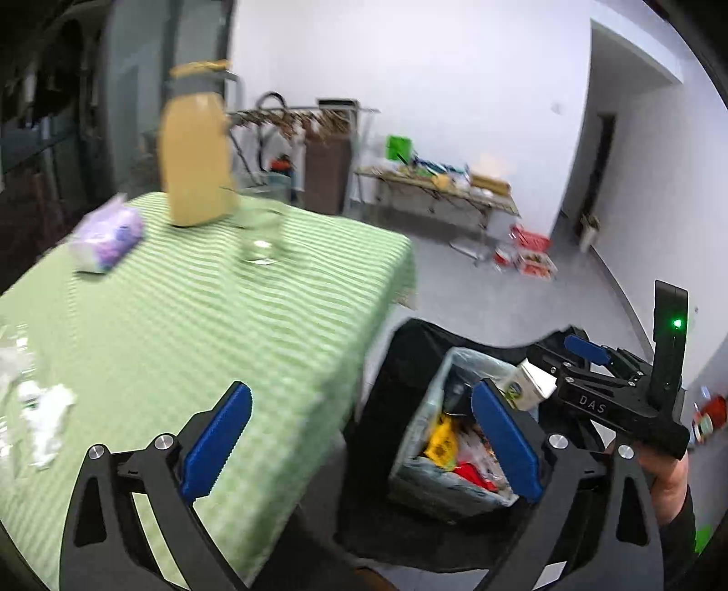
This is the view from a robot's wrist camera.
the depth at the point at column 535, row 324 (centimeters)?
approximately 146.5 cm
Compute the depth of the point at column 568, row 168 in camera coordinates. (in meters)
approximately 1.553 m
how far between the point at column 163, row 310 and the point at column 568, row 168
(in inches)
approximately 99.2 in
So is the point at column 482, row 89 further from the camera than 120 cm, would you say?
yes
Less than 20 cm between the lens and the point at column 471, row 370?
no
